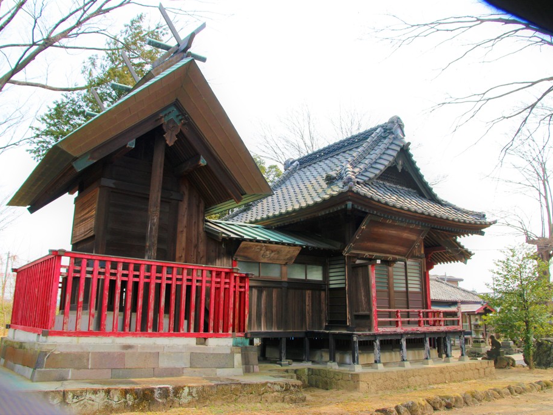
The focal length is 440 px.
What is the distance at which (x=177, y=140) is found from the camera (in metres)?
9.49

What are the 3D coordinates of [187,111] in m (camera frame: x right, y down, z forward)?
(-1.76, -1.91, 8.80)

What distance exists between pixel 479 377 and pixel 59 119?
57.0 ft

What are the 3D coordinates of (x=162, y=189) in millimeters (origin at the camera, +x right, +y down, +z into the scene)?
(-2482, -397, 9609)

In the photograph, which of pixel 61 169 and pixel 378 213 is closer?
pixel 61 169

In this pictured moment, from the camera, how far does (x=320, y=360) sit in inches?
488

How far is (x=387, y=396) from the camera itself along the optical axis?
417 inches

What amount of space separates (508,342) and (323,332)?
22508 millimetres

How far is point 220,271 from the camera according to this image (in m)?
8.47

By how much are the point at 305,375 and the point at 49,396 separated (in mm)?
7305

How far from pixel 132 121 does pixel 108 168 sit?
1.32m

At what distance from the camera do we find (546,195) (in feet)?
111

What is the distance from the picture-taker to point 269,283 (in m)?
11.7

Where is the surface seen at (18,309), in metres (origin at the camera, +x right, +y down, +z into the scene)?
(-5.13, 2.03, 8.75)

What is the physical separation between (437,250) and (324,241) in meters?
5.18

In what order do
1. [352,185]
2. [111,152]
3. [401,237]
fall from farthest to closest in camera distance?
1. [401,237]
2. [352,185]
3. [111,152]

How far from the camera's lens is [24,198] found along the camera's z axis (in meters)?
9.58

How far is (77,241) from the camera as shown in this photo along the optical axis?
31.7ft

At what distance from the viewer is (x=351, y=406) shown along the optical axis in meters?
9.04

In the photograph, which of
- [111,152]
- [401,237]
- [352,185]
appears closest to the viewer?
[111,152]

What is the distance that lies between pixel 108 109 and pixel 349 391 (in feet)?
27.4

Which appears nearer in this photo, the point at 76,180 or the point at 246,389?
the point at 246,389

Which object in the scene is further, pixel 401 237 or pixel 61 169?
pixel 401 237
